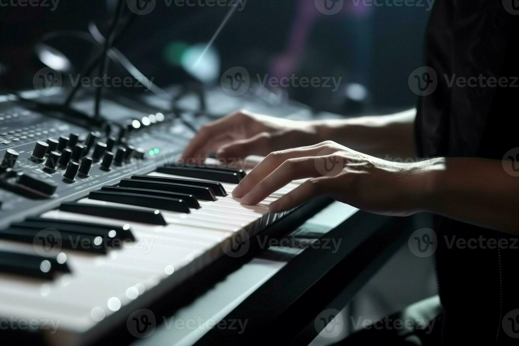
### Estimate the distance between the camera and the point at 177,295. (Unit: centimeters)
49.2 cm

### I want to know how far the black piano key at 78,227 is from the camera. (Unit: centimeters)
51.1 cm

### If I'm looking through this camera, how far away is the point at 67,294 (centimeters)?
45.1 cm

### How far into the scene is the point at 213,251, counting from the camera (centimeters)?
51.5 cm

### i need the depth for the point at 232,288
(Unit: centimeters)
51.2 cm

